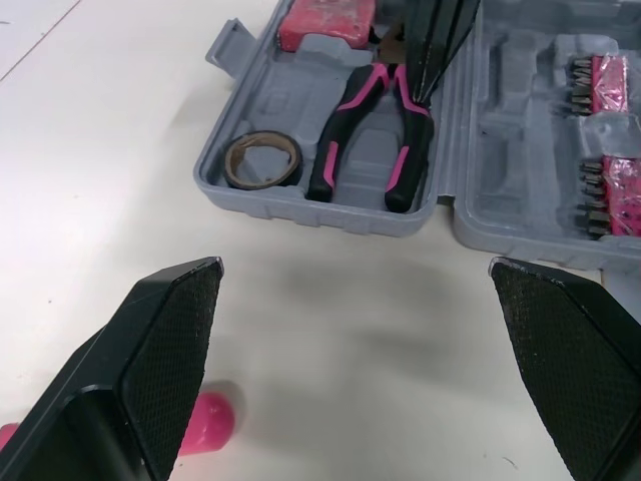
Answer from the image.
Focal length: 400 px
**delta depth the surface at (542, 90) vs the surface at (609, 297)? Use a full sentence.**
The depth of the surface at (542, 90) exceeds that of the surface at (609, 297) by 158 millimetres.

**delta depth the surface at (293, 49) vs the surface at (632, 172)? Use a full sentence.**
The depth of the surface at (293, 49) exceeds that of the surface at (632, 172) by 80 millimetres.

**Judging by depth only, is the surface at (622, 105) nearer to the viewer than the surface at (224, 99)? (yes/no)**
Yes.

**What's the z-distance of the surface at (441, 95) from the camera? Tell me briefly.**
The surface at (441, 95) sits 223 millimetres from the camera.

**how far away is the surface at (622, 105) from the surface at (224, 99)
Use a full sentence.**
The direct distance between the surface at (224, 99) and the surface at (622, 105) works out to 229 millimetres.

